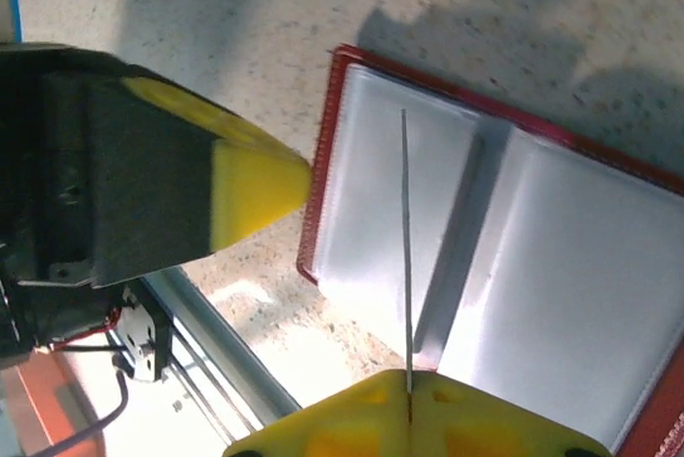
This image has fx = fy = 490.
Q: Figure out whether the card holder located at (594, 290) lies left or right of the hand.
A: right
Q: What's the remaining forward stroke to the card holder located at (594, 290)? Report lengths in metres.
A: roughly 0.042 m
